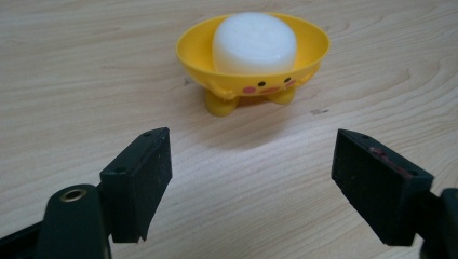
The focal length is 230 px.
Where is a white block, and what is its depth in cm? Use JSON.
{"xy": [254, 43], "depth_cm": 16.9}
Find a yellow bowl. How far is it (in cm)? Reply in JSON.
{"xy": [308, 49], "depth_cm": 20.9}
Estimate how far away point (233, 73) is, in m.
0.174
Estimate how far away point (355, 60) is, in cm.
27.3
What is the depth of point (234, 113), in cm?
21.3
